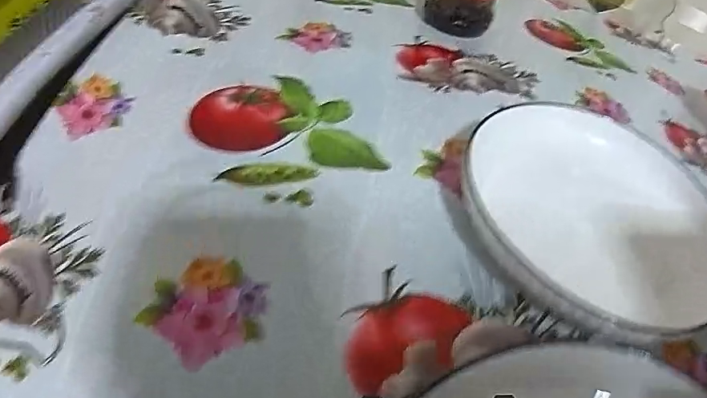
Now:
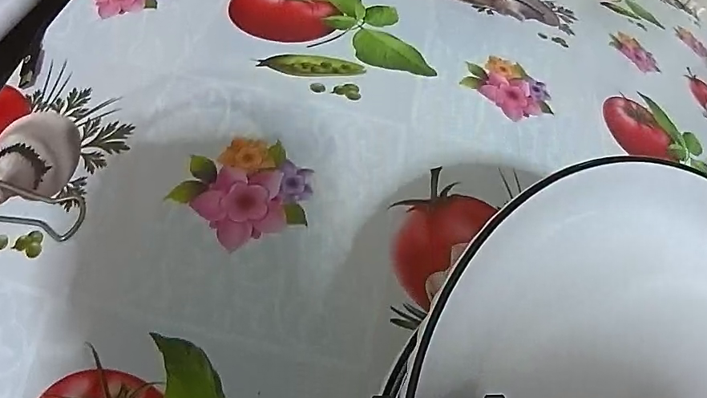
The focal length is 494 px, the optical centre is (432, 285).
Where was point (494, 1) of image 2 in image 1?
[451, 77]
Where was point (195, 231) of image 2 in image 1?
[160, 352]
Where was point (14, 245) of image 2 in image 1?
[4, 367]
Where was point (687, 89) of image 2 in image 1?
[661, 136]
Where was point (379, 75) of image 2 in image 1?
[332, 177]
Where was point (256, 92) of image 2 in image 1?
[214, 208]
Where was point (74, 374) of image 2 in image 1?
out of view
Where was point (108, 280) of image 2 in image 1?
out of view
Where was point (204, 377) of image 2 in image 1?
out of view
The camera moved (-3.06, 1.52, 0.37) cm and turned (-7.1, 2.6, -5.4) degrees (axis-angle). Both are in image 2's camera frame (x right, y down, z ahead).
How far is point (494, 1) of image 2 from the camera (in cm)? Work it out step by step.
Match in image 1: (451, 77)
Lens distortion: too large to triangulate
Depth ~ 32.7 cm
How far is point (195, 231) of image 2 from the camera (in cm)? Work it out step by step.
Match in image 1: (160, 352)
Lens distortion: too large to triangulate
Depth ~ 17.5 cm
